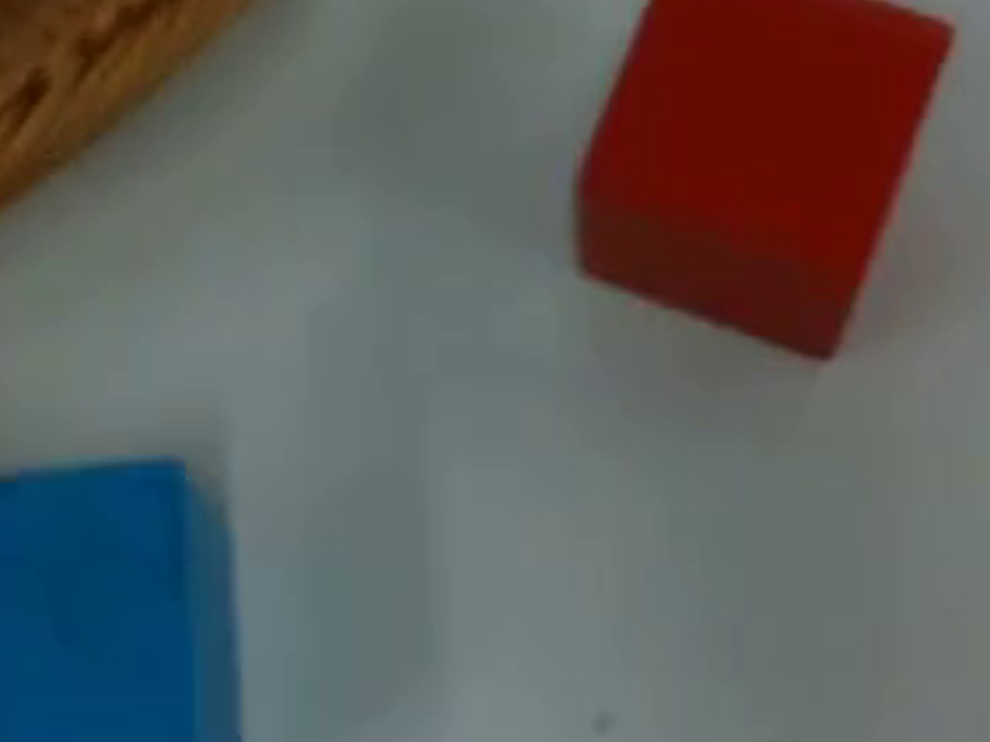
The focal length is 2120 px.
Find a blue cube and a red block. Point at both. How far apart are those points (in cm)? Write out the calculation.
Blue cube: at (54, 607), depth ≈ 33.4 cm
Red block: at (753, 138), depth ≈ 35.0 cm
Difference in the image plane ≈ 13.6 cm
Depth difference = 35.0 - 33.4 = 1.6 cm
Straight-line distance = √(difference in the image plane² + depth difference²) = √(13.6² + 1.6²) = 13.7 cm
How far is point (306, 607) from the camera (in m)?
0.384
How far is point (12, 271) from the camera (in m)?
0.405
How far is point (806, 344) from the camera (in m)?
0.382
